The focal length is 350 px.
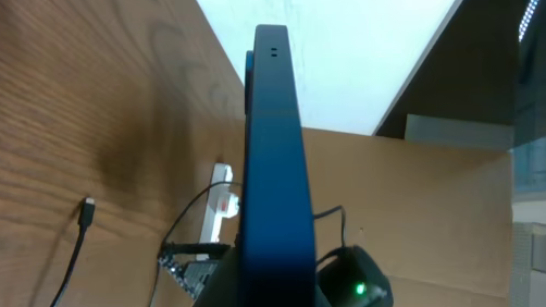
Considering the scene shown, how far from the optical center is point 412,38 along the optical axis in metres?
0.540

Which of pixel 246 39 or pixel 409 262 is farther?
pixel 409 262

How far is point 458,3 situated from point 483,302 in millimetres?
852

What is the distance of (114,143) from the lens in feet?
1.238

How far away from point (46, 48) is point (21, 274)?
182 millimetres

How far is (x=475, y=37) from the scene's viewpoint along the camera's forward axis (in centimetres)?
67.0

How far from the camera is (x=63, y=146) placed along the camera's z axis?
303 mm

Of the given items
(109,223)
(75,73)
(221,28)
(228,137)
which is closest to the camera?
(75,73)

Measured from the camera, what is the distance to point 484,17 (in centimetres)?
59.6

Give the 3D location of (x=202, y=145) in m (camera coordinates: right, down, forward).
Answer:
(-0.130, -0.015, 0.649)

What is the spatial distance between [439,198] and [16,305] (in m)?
1.024

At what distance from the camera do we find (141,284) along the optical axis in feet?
1.620

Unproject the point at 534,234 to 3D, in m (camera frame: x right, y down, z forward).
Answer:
(2.158, 0.668, 2.965)

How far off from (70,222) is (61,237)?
0.050 feet

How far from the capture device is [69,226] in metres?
0.327

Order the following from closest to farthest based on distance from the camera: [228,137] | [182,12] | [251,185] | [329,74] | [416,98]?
[251,185] < [182,12] < [329,74] < [228,137] < [416,98]

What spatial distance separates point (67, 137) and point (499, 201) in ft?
3.580

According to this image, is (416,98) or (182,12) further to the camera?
(416,98)

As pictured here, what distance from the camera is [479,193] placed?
1.024 meters

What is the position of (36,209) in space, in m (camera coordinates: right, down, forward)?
(-0.194, 0.046, 0.285)

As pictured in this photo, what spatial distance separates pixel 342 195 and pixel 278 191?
3.409ft

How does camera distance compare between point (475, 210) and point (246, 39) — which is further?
point (475, 210)

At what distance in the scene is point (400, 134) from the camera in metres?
1.121
